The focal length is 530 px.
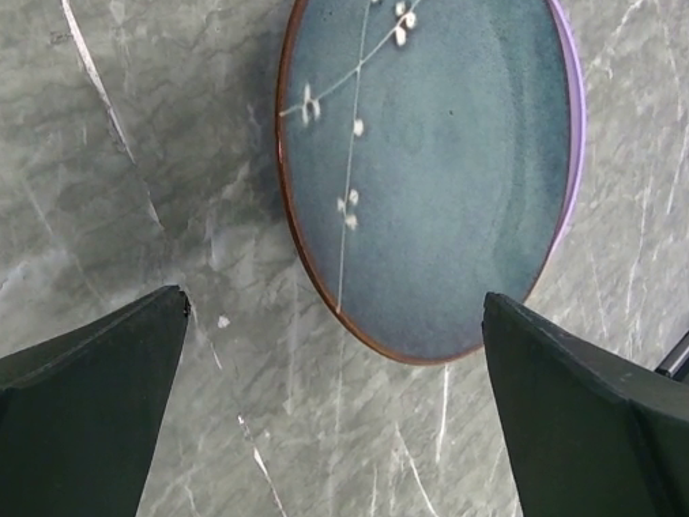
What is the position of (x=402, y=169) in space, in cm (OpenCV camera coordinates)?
(2.7, -4.2, 24.7)

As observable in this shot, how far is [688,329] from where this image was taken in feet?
1.738

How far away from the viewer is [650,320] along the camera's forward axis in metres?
0.473

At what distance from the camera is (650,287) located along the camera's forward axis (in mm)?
464

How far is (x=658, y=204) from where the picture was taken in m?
0.451

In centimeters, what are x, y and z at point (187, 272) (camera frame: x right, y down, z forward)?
(-6.4, 0.6, 22.0)

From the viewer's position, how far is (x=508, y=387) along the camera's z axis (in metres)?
0.124

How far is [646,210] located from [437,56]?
11.25 inches

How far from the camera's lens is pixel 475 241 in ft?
0.946

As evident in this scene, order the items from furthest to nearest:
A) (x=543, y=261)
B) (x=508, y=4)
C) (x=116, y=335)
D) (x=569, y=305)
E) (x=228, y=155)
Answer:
1. (x=569, y=305)
2. (x=543, y=261)
3. (x=508, y=4)
4. (x=228, y=155)
5. (x=116, y=335)

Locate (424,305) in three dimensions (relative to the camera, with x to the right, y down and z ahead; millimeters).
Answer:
(38, 22, 256)

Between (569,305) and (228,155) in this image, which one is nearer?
(228,155)

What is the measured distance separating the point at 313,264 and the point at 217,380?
0.078 m

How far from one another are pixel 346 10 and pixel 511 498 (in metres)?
0.344

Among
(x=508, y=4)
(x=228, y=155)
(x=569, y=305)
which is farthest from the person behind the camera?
(x=569, y=305)

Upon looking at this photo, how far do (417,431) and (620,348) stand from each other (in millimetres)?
234

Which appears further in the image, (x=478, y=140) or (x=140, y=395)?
(x=478, y=140)

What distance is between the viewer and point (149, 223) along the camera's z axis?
0.208 metres

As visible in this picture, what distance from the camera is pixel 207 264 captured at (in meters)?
0.224

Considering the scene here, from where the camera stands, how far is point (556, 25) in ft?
0.942

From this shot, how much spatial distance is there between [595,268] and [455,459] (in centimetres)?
18.4

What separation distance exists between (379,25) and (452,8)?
0.053 meters

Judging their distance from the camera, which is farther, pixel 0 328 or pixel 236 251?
pixel 236 251
